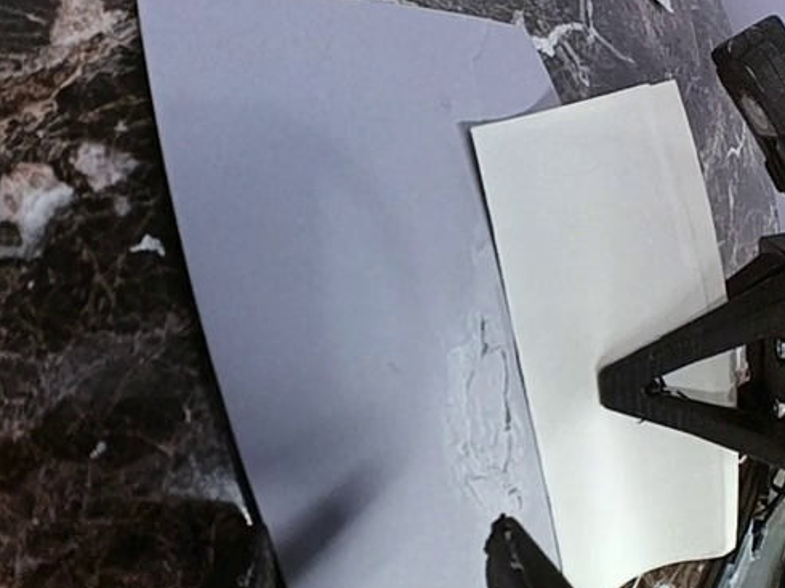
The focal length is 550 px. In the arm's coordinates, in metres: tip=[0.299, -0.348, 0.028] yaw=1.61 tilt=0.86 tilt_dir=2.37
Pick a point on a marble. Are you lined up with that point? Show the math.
Marble: pixel (56, 484)
Spot straight below the gripper: (331, 523)
Error right in the picture ≈ -0.054 m
Error up in the picture ≈ 0.015 m
Picture right, in the arm's axes = (cos(yaw), sin(yaw)) = (cos(1.61), sin(1.61)) = (-0.039, 0.999)
Picture up, in the arm's axes = (-sin(yaw), cos(yaw)) = (-0.999, -0.039)
Move = error right × picture right + error up × picture up = -0.054 × (-0.039, 0.999) + 0.015 × (-0.999, -0.039) = (-0.013, -0.055) m
New position = tip + move = (0.299, -0.348) + (-0.013, -0.055) = (0.286, -0.403) m
Length of the move = √((-0.013)² + (-0.055)²) = 0.057 m
Lined up (within 0.02 m)? 0.057 ≥ 0.02, so no
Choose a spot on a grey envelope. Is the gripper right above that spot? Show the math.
Grey envelope: pixel (313, 112)
Spot straight below the gripper: (331, 523)
Error right in the picture ≈ -0.005 m
Error up in the picture ≈ 0.085 m
Picture right, in the arm's axes = (cos(yaw), sin(yaw)) = (cos(1.61), sin(1.61)) = (-0.039, 0.999)
Picture up, in the arm's axes = (-sin(yaw), cos(yaw)) = (-0.999, -0.039)
Move = error right × picture right + error up × picture up = -0.005 × (-0.039, 0.999) + 0.085 × (-0.999, -0.039) = (-0.085, -0.008) m
New position = tip + move = (0.299, -0.348) + (-0.085, -0.008) = (0.214, -0.356) m
Length of the move = √((-0.085)² + (-0.008)²) = 0.085 m
Lined up (within 0.02 m)? 0.085 ≥ 0.02, so no
